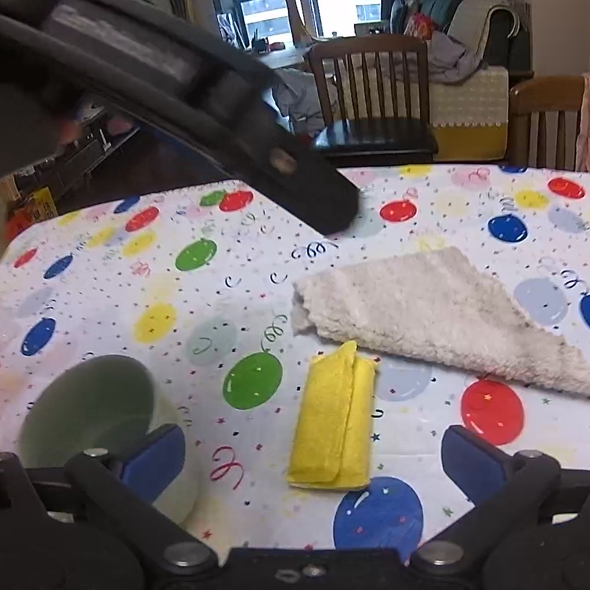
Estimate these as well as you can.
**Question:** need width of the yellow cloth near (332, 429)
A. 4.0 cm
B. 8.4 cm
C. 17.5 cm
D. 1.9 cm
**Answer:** A. 4.0 cm

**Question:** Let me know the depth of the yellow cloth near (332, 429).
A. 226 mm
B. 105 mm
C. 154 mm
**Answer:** A. 226 mm

